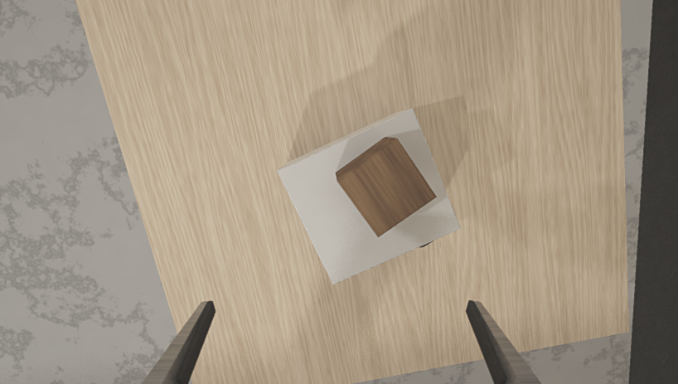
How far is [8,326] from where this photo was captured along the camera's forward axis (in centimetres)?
31.5

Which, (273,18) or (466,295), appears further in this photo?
(466,295)

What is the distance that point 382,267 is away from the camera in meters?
0.317

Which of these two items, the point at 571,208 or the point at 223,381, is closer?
the point at 571,208

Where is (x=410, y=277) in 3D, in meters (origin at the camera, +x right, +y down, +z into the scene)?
(0.069, 0.082, 0.320)

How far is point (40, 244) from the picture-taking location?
30.1cm

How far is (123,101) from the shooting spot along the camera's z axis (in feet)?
0.921

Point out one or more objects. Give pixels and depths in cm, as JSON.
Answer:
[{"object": "block", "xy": [385, 185], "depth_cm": 19.6}, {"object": "box", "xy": [341, 218], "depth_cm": 24.4}]

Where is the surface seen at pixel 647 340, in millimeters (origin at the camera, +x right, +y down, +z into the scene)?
(1101, 530, 1190)

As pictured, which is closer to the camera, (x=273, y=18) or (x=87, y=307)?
(x=273, y=18)

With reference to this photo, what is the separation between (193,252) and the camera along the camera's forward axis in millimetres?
307

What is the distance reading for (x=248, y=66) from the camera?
279 mm

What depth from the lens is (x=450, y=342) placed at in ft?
1.096

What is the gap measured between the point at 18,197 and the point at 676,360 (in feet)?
6.121

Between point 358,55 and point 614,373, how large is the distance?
1.357 feet

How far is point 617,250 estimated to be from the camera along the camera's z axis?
322 mm

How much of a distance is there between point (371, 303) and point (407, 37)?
24.5cm

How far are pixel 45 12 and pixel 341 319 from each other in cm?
36.7
